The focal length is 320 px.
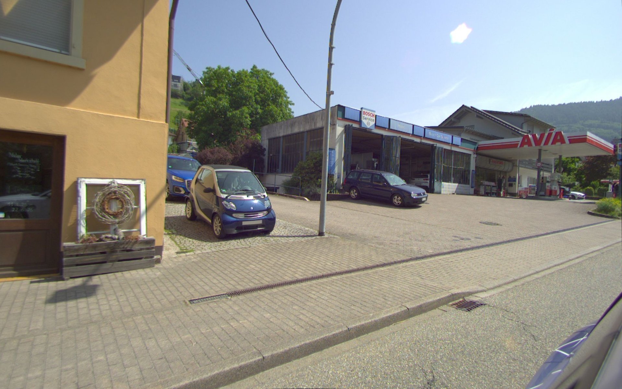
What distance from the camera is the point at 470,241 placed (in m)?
8.64

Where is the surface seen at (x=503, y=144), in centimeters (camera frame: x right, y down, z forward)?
(1690, -382, 2767)

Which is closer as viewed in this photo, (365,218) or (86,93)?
(86,93)

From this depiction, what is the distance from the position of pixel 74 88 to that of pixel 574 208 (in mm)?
22965

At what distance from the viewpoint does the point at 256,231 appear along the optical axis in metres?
8.07

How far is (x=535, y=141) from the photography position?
25727 millimetres

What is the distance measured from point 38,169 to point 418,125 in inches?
913

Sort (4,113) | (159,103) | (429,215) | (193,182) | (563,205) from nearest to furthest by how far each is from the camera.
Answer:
(4,113), (159,103), (193,182), (429,215), (563,205)

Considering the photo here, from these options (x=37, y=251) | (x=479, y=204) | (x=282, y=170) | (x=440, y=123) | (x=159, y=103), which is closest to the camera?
(x=37, y=251)

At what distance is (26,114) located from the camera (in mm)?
4616

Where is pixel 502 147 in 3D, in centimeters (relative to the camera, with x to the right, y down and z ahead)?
(1688, -362, 2768)

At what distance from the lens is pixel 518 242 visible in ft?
28.8

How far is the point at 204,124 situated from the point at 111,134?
49.4 metres

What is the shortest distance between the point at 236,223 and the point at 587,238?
420 inches

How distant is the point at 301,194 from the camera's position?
19.2 m

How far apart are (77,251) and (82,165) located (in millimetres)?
1286

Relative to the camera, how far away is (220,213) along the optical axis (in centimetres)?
719

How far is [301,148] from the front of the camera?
2280 cm

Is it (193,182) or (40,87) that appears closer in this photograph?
(40,87)

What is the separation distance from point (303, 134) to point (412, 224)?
44.3 ft

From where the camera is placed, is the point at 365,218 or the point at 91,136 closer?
the point at 91,136

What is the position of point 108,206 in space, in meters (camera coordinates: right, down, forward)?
(-3.18, 0.24, 5.16)

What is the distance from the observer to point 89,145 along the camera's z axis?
199 inches
